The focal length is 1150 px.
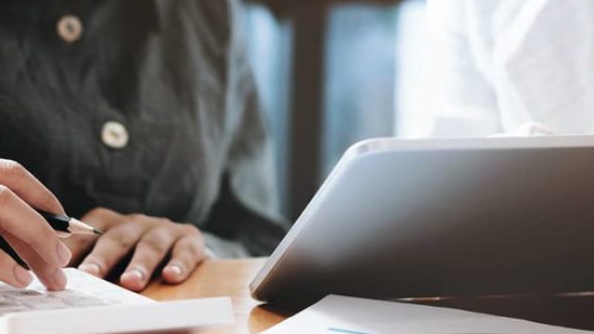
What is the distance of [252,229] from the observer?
56.2 inches

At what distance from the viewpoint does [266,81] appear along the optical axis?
241 centimetres

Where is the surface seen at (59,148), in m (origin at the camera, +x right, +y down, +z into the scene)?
(-0.25, -0.02, 1.20)

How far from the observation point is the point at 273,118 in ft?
7.95

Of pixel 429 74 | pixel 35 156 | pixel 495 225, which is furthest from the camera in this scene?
pixel 429 74

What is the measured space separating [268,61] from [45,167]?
1237 mm

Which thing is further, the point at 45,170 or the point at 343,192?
the point at 45,170

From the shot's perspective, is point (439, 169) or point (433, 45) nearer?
point (439, 169)

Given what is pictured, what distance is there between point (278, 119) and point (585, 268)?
5.23 ft

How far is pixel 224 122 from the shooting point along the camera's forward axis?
1451 mm

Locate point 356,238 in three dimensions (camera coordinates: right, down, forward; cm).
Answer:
(4, 5, 74)

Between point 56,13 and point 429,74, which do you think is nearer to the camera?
point 56,13

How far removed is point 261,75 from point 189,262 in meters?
1.49

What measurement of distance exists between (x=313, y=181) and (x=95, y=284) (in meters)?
1.68

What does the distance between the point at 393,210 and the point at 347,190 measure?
0.17ft

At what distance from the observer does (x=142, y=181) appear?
127cm

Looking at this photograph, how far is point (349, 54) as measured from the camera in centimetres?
243

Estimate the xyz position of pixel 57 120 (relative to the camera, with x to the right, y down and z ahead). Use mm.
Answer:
(-252, -49, 1206)

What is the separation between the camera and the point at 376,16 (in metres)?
2.44

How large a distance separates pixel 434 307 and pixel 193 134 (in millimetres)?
646

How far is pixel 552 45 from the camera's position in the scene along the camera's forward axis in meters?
1.62

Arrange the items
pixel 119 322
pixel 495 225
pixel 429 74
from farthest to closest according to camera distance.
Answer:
1. pixel 429 74
2. pixel 495 225
3. pixel 119 322

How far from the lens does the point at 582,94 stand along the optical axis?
1.60m
